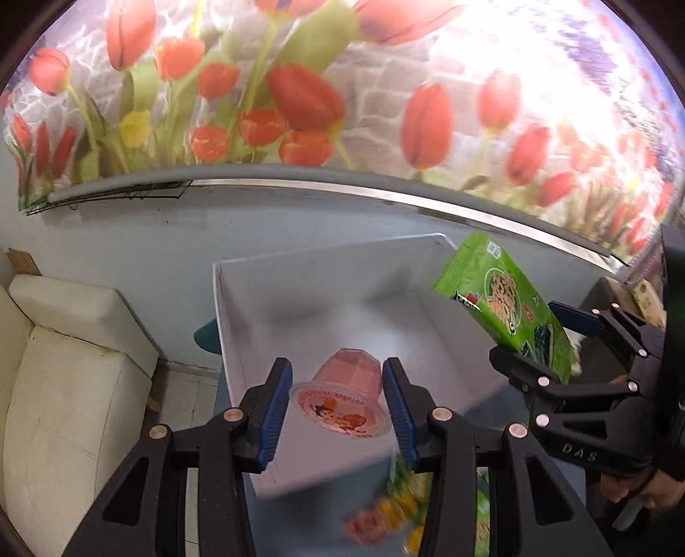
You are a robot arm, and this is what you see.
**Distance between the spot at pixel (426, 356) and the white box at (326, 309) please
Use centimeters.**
around 15 cm

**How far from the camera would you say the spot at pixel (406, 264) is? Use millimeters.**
around 348 mm

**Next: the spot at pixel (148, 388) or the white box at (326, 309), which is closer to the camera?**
the white box at (326, 309)

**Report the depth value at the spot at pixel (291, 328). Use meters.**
around 0.33 m

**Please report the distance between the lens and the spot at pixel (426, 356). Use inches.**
around 14 in

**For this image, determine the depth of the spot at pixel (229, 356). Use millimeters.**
around 201 mm

